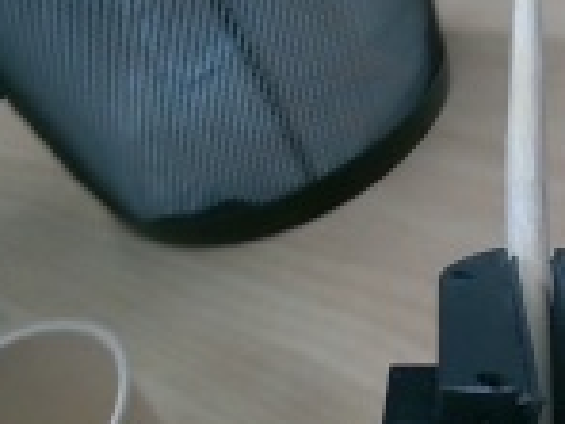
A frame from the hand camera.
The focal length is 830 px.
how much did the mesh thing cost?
i can't tell its price from a photo.

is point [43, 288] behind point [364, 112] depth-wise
Yes.

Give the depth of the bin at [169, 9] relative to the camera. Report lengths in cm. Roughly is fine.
31 cm.

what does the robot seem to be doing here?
holding a thin stick over a table

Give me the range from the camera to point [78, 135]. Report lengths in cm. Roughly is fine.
37 cm.

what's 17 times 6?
17 times 6 is 102.

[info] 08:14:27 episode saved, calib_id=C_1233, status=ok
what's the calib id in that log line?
C_1233

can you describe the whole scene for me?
a dark mesh container sits at the top left on a light wood-look surface, and part of a white rim shows at the bottom left. on the right, black gripper jaws hold a pale, thin stick. the picture is a bit blurry.

